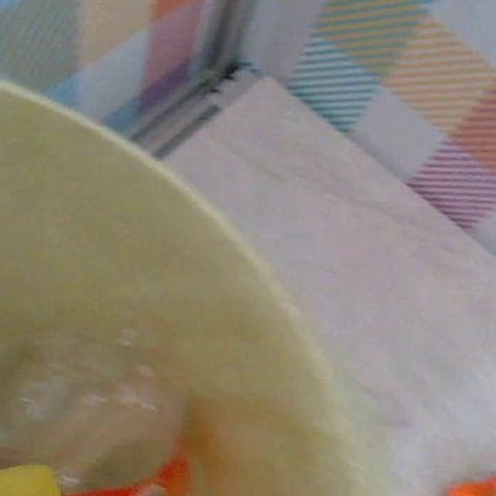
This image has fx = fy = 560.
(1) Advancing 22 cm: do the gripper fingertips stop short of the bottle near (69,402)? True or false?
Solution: false
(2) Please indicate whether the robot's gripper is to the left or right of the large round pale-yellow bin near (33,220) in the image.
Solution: right
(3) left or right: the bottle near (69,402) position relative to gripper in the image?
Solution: left
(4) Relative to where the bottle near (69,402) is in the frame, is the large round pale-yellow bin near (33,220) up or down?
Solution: up
